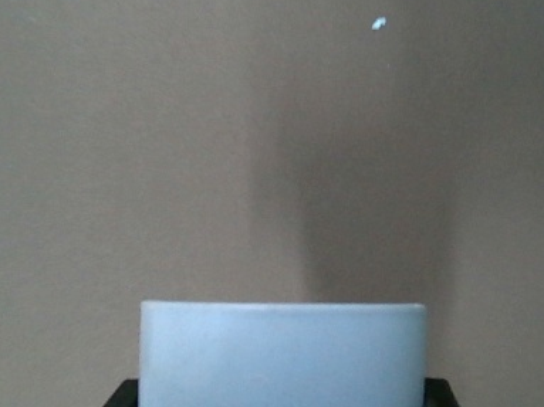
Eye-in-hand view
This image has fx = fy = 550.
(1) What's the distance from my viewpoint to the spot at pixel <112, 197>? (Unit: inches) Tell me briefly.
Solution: Along the camera's viewing axis, the spot at pixel <112, 197> is 10.7 inches out.
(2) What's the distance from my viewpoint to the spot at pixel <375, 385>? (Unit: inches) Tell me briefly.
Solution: Along the camera's viewing axis, the spot at pixel <375, 385> is 4.9 inches out.
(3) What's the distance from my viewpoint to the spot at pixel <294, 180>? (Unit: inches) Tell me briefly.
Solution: Along the camera's viewing axis, the spot at pixel <294, 180> is 10.6 inches out.
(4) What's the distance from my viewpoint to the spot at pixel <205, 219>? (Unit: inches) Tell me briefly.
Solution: Along the camera's viewing axis, the spot at pixel <205, 219> is 10.7 inches out.
